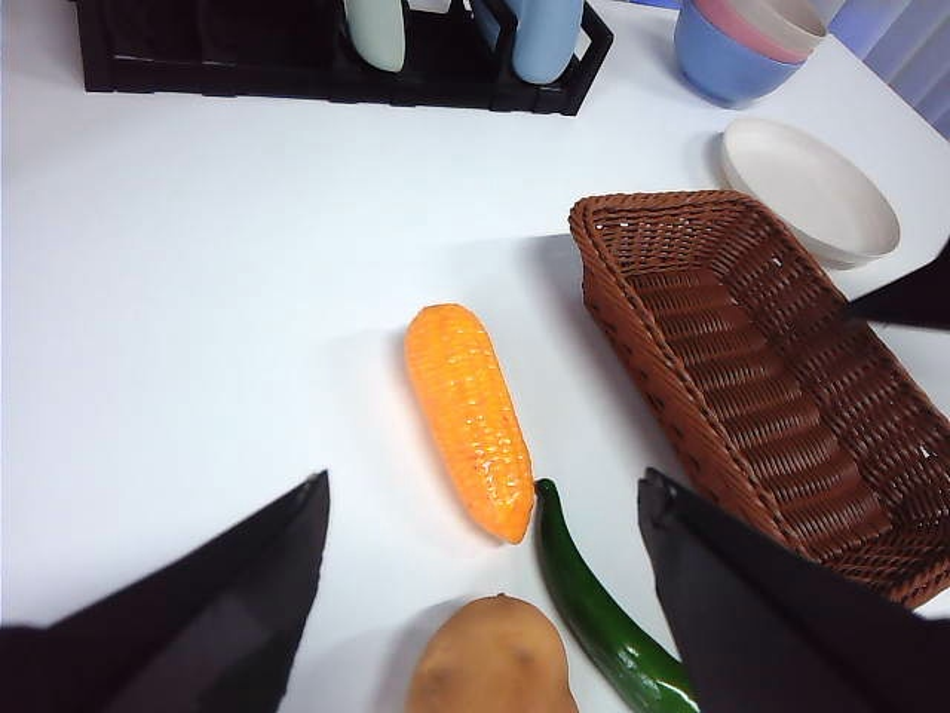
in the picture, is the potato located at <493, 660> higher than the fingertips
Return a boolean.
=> False.
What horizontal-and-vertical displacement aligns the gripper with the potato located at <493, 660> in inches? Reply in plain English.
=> The offset is 0.1 inches right and 4.8 inches down.
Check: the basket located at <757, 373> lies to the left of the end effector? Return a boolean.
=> false
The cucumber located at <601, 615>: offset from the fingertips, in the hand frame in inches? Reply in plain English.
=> 2.1 inches right, 6.0 inches down and 5.5 inches forward.
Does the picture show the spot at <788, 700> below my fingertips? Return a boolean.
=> True.
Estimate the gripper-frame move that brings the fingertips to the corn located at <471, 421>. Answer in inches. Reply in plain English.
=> The hand-frame displacement from the fingertips to the corn located at <471, 421> is 0.3 inches left, 3.0 inches down and 7.5 inches forward.
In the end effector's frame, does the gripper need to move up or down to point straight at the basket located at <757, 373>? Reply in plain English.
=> In the tool frame, the vertical direction toward the basket located at <757, 373> is down.
